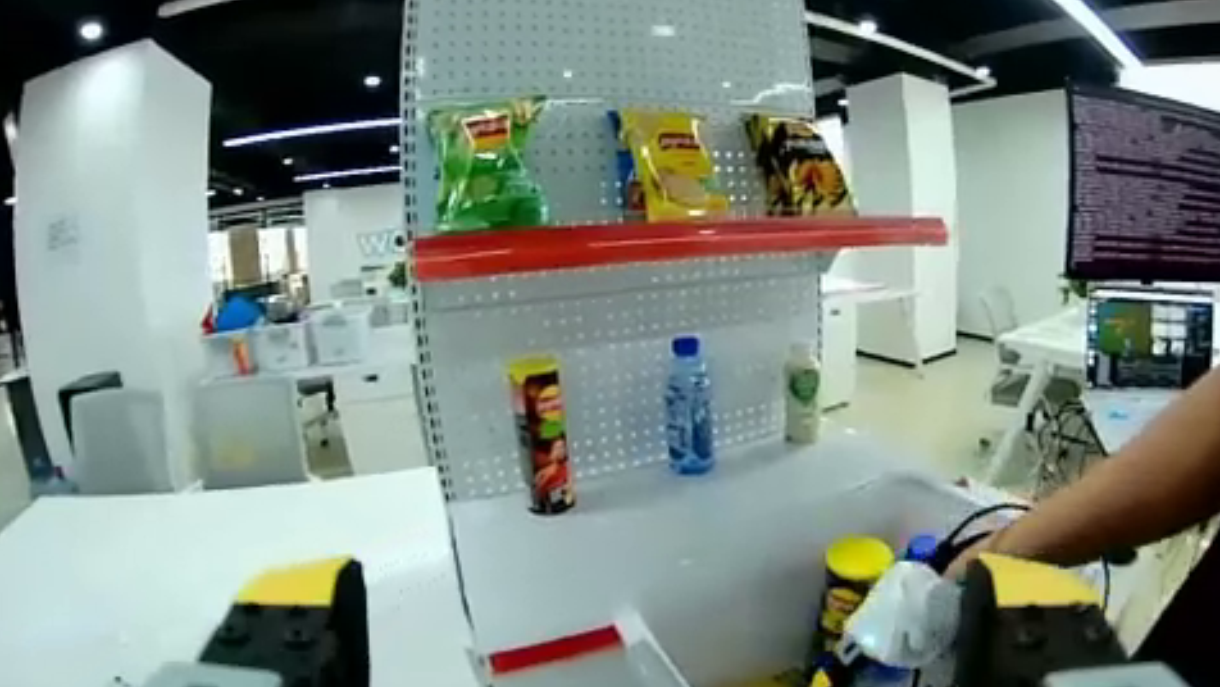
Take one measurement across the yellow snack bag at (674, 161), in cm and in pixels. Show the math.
Physical size ≈ 10.1 cm
Edges: (636, 173), (707, 152)
Size in pixels = √((707 − 636)² + (173 − 152)²) = 74 px
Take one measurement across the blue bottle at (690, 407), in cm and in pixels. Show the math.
Physical size ≈ 20.8 cm
Edges: (690, 337), (690, 472)
Size in pixels = 472 − 337 = 135 px
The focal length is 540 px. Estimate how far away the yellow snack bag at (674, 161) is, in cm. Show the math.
Distance = focal length × physical size / size in pixels = 540 × 10.1 / 74 = 73.7 cm
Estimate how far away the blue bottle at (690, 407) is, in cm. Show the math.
Distance = focal length × physical size / size in pixels = 540 × 20.8 / 135 = 83.2 cm
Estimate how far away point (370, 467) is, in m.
2.33
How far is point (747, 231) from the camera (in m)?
0.56
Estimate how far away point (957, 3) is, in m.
3.02
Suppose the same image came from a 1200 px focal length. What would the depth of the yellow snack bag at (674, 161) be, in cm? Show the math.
Distance = focal length × physical size / size in pixels = 1200 × 10.1 / 74 = 163.8 cm
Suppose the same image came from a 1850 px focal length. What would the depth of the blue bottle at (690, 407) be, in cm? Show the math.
Distance = focal length × physical size / size in pixels = 1850 × 20.8 / 135 = 285.0 cm
